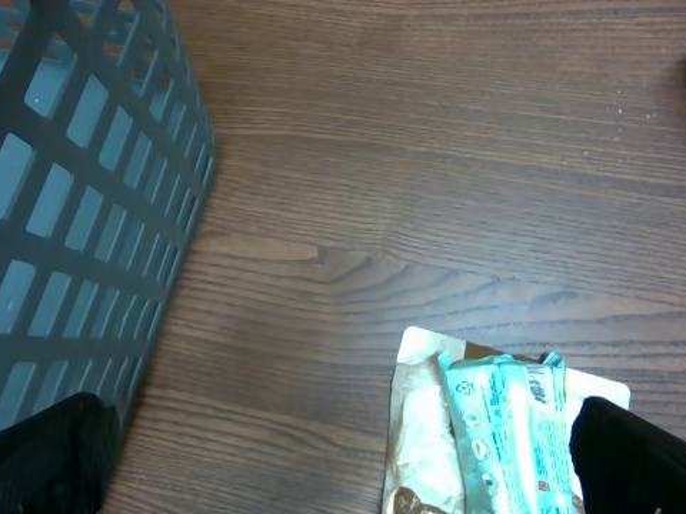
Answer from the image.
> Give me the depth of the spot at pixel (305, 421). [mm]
324 millimetres
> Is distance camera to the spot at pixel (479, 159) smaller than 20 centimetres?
no
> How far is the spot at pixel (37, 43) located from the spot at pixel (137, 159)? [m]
0.09 metres
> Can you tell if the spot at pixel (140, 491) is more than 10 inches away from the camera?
yes
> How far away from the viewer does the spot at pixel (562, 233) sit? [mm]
343 millimetres
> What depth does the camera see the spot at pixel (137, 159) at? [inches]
9 inches
